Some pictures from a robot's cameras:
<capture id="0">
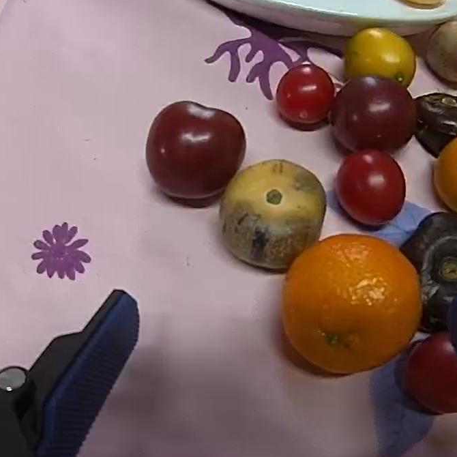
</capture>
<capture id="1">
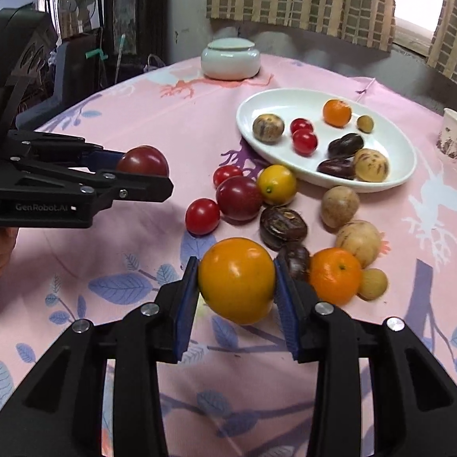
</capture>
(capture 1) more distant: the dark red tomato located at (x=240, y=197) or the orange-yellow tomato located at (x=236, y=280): The dark red tomato
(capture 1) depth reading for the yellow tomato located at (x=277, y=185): 8 inches
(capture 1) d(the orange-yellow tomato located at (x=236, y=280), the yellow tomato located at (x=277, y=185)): 5 inches
